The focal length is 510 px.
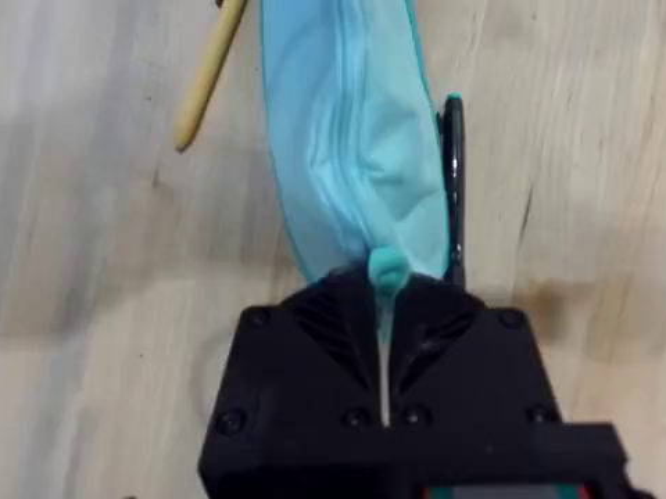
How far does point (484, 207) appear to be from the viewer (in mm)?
282

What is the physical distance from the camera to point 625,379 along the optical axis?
0.907 feet

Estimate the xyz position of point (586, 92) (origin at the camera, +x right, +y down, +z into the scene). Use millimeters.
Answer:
(145, -90, 277)

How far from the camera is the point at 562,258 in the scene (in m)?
0.278

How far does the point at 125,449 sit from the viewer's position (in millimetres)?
300

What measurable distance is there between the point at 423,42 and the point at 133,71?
16.6 cm

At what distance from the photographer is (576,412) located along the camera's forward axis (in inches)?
10.98

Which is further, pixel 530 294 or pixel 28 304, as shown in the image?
pixel 28 304

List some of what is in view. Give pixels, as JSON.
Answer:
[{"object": "bag", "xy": [347, 154]}]

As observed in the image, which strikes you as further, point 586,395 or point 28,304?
point 28,304

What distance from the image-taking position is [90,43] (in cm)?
30.0

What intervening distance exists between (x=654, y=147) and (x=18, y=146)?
362mm

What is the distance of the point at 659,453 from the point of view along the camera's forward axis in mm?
276

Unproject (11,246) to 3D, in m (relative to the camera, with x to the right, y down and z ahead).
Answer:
(-0.180, -0.002, 0.304)

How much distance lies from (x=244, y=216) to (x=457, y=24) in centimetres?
16.4

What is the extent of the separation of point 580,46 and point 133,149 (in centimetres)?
26.1

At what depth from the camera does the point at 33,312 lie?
0.995 feet
